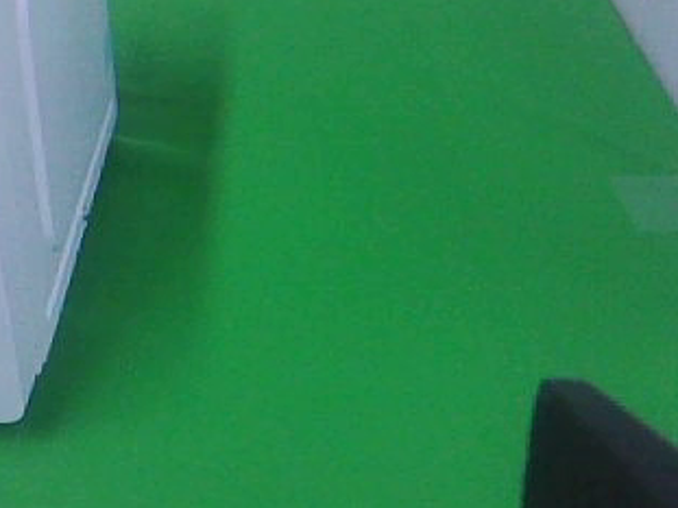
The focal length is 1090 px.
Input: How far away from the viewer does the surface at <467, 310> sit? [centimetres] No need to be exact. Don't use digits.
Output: Fifty-eight centimetres.
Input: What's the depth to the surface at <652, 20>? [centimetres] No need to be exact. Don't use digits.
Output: Seventy-nine centimetres.
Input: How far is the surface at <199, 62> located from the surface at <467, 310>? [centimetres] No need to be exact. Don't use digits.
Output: Thirty-one centimetres.
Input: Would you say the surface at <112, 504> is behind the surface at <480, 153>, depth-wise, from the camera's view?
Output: Nope.
